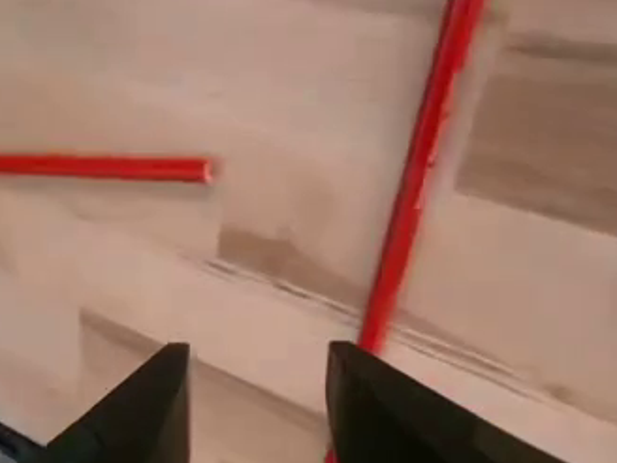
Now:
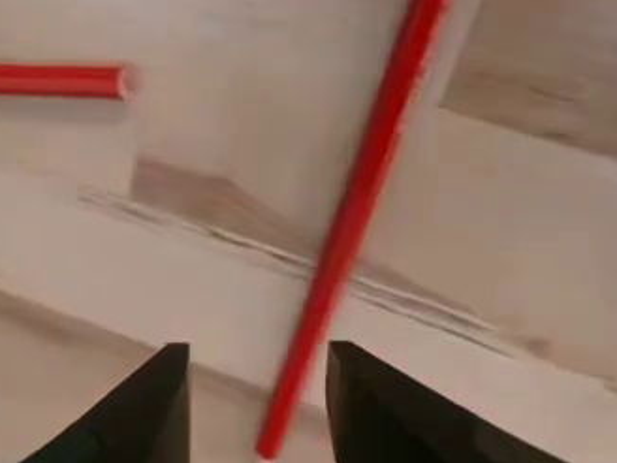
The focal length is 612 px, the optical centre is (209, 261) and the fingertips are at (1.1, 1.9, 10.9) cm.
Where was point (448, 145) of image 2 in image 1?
[465, 219]
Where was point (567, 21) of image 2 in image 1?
[550, 120]
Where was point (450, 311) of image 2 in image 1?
[482, 359]
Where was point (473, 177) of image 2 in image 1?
[488, 245]
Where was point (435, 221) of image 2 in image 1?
[460, 280]
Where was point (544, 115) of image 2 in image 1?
[539, 195]
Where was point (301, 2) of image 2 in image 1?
[345, 110]
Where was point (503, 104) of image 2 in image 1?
[505, 185]
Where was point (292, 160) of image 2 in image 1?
[340, 229]
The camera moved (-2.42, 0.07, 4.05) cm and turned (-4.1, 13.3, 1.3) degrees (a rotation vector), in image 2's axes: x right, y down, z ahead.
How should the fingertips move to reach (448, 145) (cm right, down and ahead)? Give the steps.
Same point in image 1: (465, 219)
Lens distortion: small
With the camera's turn undone = (465, 219) rotated by (4.1, -13.3, -1.3) degrees = (310, 175)
Disparity in x = 310 - 448 = -138 px
Pixels from centre = 310 - 209 = 101 px
Depth = (focal length · move right - pixels from centre · move ahead) / disparity = (612 · (-2.42) - 101 · 4.05) / (-138) = (-1481.04 - 409.05) / (-138) = -1890.09 / (-138) = 13.7 cm
Right of the camera = (x - centre x) · depth / focal length = (448 - 209) · 13.7 / 612 = 5.4 cm
Down from the camera = (y - centre y) · depth / focal length = (145 - 261) · 13.7 / 612 = -2.6 cm
From the fingertips = (right, down, depth) - fingertips = (5.4, -2.6, 13.7) - (1.1, 1.9, 10.9) = (4.3, -4.5, 2.8) cm
Would the fingertips close on that exact spot? no
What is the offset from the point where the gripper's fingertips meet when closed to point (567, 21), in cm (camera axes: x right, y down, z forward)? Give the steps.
Same point in image 1: (550, 120)
Lens distortion: small
With the camera's turn undone = (550, 120) rotated by (4.1, -13.3, -1.3) degrees = (383, 83)
Disparity in x = 383 - 567 = -184 px
Pixels from centre = 383 - 209 = 174 px
Depth = (focal length · move right - pixels from centre · move ahead) / disparity = (612 · (-2.42) - 174 · 4.05) / (-184) = (-1481.04 - 704.7) / (-184) = -2185.74 / (-184) = 11.9 cm
Right of the camera = (x - centre x) · depth / focal length = (567 - 209) · 11.9 / 612 = 7.0 cm
Down from the camera = (y - centre y) · depth / focal length = (21 - 261) · 11.9 / 612 = -4.7 cm
From the fingertips = (right, down, depth) - fingertips = (7.0, -4.7, 11.9) - (1.1, 1.9, 10.9) = (5.9, -6.6, 1.0) cm
Would the fingertips close on that exact spot? no
